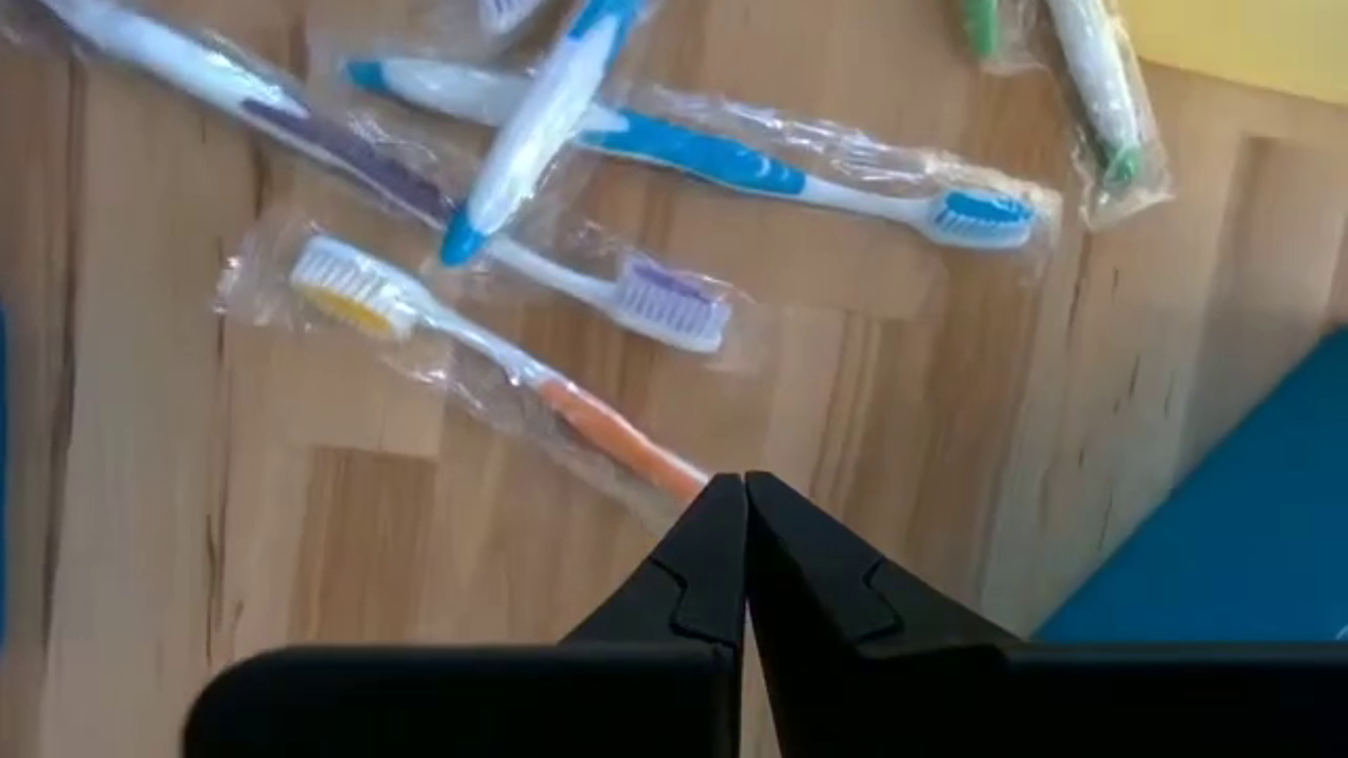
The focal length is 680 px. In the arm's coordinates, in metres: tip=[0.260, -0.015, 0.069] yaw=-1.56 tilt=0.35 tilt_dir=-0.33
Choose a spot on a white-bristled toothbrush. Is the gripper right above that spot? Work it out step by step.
White-bristled toothbrush: pixel (540, 127)
Spot straight below the gripper: (695, 438)
Error right in the image ≈ -0.039 m
Error up in the image ≈ 0.077 m
Image right, in the arm's axes = (cos(yaw), sin(yaw)) = (cos(-1.56), sin(-1.56)) = (0.011, -1.000)
Image up, in the arm's axes = (-sin(yaw), cos(yaw)) = (1.000, 0.011)
Move = error right · image right + error up · image up = -0.039 · (0.011, -1.000) + 0.077 · (1.000, 0.011) = (0.077, 0.040) m
Goal = tip + move = (0.260, -0.015) + (0.077, 0.040) = (0.337, 0.025) m
Length of the move = √(0.077² + 0.040²) = 0.087 m
Lined up (within 0.02 m)? 0.087 ≥ 0.02, so no
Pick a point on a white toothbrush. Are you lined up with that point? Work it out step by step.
White toothbrush: pixel (653, 302)
Spot straight below the gripper: (695, 438)
Error right in the image ≈ -0.011 m
Error up in the image ≈ 0.036 m
Image right, in the arm's axes = (cos(yaw), sin(yaw)) = (cos(-1.56), sin(-1.56)) = (0.011, -1.000)
Image up, in the arm's axes = (-sin(yaw), cos(yaw)) = (1.000, 0.011)
Move = error right · image right + error up · image up = -0.011 · (0.011, -1.000) + 0.036 · (1.000, 0.011) = (0.036, 0.011) m
Goal = tip + move = (0.260, -0.015) + (0.036, 0.011) = (0.296, -0.004) m
Length of the move = √(0.036² + 0.011²) = 0.038 m
Lined up (within 0.02 m)? 0.038 ≥ 0.02, so no
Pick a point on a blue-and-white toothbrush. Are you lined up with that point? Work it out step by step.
Blue-and-white toothbrush: pixel (980, 220)
Spot straight below the gripper: (695, 438)
Error right in the image ≈ 0.081 m
Error up in the image ≈ 0.060 m
Image right, in the arm's axes = (cos(yaw), sin(yaw)) = (cos(-1.56), sin(-1.56)) = (0.011, -1.000)
Image up, in the arm's axes = (-sin(yaw), cos(yaw)) = (1.000, 0.011)
Move = error right · image right + error up · image up = 0.081 · (0.011, -1.000) + 0.060 · (1.000, 0.011) = (0.061, -0.080) m
Goal = tip + move = (0.260, -0.015) + (0.061, -0.080) = (0.321, -0.095) m
Length of the move = √(0.061² + (-0.080)²) = 0.101 m
Lined up (within 0.02 m)? 0.101 ≥ 0.02, so no
